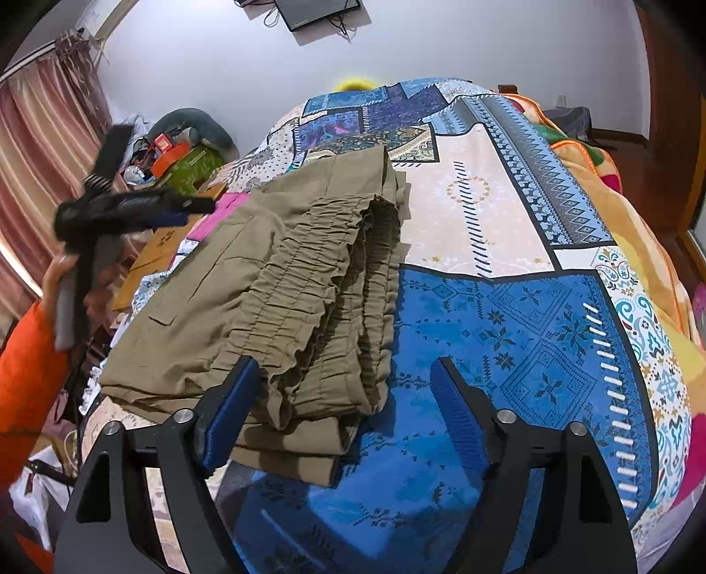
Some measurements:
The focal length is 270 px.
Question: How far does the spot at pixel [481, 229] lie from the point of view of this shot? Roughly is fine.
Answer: 9 in or so.

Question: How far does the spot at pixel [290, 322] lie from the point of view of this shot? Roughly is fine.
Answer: 6 in or so.

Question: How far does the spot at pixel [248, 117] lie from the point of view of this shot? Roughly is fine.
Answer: 54 in or so.

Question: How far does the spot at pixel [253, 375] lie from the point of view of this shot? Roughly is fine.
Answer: 4 in or so.

